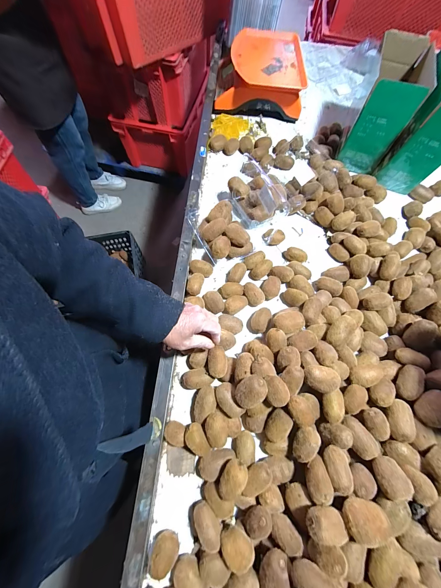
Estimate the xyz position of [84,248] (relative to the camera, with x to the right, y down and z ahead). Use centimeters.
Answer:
(-20.1, -6.8, 35.4)

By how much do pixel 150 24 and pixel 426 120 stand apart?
3.226ft

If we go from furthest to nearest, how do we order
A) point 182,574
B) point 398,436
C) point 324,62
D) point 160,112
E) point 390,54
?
point 160,112 → point 324,62 → point 390,54 → point 398,436 → point 182,574

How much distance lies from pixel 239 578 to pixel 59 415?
0.394m

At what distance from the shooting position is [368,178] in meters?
0.659

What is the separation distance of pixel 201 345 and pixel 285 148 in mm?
669

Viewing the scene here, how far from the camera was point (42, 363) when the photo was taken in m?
0.204

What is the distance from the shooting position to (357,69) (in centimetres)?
90.4

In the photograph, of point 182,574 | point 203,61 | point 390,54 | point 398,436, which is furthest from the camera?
point 203,61

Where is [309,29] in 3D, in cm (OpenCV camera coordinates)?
(64.8, -192.4, 169.2)

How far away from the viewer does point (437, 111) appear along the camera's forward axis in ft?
1.693

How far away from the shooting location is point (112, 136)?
1986mm

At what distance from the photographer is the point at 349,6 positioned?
3.406 ft

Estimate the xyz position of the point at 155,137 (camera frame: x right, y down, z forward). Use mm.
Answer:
(-355, -867, 1303)

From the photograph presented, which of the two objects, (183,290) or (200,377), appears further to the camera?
(183,290)

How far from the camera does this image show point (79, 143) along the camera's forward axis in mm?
1170

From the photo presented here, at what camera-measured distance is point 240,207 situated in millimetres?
616

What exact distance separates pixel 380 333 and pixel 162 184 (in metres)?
1.569

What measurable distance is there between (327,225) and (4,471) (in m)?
0.717

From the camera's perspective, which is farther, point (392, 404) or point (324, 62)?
point (324, 62)

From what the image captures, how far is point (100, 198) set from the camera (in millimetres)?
1541

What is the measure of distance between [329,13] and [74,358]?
6.507ft

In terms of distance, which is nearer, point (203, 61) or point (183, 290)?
point (183, 290)
